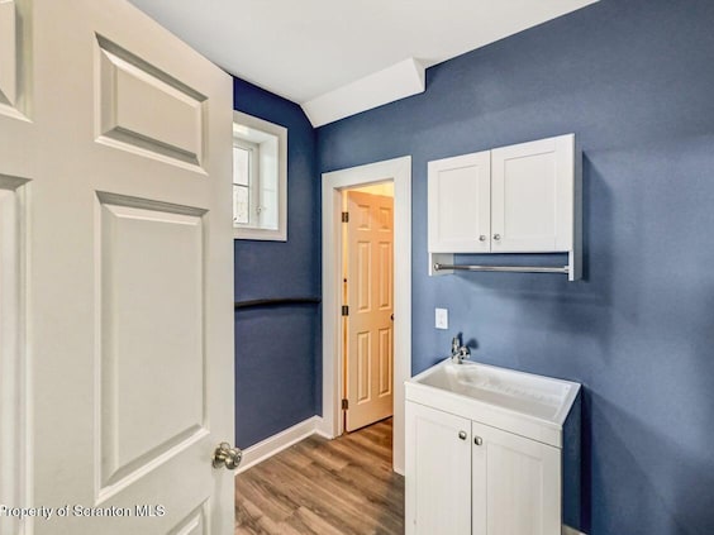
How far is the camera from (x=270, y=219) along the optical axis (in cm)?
265

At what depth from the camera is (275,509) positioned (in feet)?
6.58

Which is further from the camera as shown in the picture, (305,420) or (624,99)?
(305,420)

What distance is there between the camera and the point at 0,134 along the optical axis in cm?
49

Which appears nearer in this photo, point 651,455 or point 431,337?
point 651,455

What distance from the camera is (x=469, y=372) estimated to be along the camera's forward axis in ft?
6.55

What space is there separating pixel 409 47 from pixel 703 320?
1.98 m

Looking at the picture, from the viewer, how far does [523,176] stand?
1.63 meters

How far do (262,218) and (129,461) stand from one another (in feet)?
7.01

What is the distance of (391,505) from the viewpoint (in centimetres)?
204

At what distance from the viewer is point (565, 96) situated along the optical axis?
1781 mm

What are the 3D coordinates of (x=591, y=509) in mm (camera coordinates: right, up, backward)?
(1137, -1173, -1701)

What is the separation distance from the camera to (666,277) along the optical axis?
1.55 meters

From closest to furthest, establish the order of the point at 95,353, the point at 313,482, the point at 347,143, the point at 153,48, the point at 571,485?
the point at 95,353
the point at 153,48
the point at 571,485
the point at 313,482
the point at 347,143

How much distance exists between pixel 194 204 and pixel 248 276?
162cm

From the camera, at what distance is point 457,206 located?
184 cm

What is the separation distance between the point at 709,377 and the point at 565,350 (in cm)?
52

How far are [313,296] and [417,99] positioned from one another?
5.48 ft

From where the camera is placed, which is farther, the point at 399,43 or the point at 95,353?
the point at 399,43

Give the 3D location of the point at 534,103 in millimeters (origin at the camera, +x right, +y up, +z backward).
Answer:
(951, 881, -1873)

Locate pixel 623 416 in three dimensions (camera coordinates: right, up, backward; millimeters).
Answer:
(1235, -694, -1630)

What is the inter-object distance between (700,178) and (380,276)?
2.14 metres

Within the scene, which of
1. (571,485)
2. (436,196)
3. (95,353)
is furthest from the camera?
(436,196)
